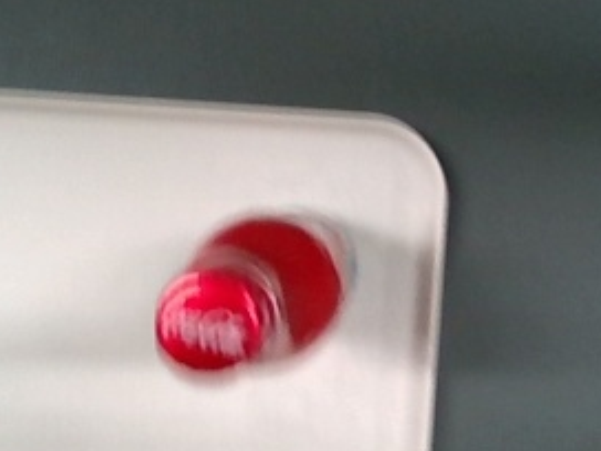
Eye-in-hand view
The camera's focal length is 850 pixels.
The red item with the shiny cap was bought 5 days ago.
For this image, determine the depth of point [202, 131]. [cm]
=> 39.9
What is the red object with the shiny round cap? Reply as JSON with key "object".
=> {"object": "bottle"}
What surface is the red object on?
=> A white tray
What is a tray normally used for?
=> Holding or carrying items
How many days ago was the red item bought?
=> The red item was bought 5 days ago.
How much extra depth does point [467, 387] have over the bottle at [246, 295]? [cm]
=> 12.8
